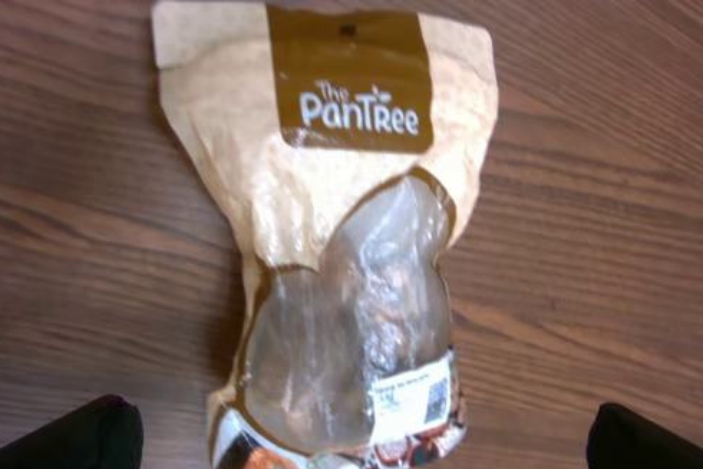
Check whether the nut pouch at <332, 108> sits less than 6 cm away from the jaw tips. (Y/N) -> N.
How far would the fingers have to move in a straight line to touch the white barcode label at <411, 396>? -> 12.8 cm.
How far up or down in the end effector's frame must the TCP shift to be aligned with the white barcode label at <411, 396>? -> Down by 8.1 cm.
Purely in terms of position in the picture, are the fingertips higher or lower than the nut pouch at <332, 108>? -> Lower.
